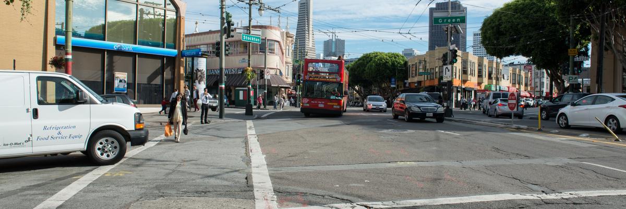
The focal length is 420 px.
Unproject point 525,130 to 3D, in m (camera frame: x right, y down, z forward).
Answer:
(8.02, 1.00, 16.06)

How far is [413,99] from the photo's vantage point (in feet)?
67.5

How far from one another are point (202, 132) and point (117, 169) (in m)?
7.21

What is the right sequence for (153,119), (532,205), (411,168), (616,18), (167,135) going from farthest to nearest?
(616,18)
(153,119)
(167,135)
(411,168)
(532,205)

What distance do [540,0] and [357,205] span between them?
35579 millimetres

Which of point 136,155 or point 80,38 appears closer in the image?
point 136,155

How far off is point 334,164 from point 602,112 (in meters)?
11.9

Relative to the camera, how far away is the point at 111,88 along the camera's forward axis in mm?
25703

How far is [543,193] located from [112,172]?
22.2ft

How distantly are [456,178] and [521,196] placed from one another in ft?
4.09

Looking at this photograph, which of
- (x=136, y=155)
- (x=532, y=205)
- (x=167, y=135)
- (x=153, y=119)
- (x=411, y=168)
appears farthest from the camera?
(x=153, y=119)

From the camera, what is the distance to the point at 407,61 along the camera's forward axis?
73.8 meters

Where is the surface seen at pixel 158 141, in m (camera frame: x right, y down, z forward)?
(-4.48, 1.06, 12.30)

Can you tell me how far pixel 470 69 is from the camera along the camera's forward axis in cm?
6272

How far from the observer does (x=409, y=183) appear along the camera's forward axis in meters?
6.41

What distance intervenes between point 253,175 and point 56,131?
11.8 ft

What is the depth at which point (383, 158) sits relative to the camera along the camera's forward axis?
28.9ft

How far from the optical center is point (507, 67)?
75.0m

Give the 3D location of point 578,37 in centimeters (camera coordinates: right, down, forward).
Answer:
(1966, -493, 3148)

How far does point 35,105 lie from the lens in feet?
23.8

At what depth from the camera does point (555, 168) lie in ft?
25.1

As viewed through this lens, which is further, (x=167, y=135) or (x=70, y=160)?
(x=167, y=135)

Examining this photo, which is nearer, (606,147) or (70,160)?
(70,160)
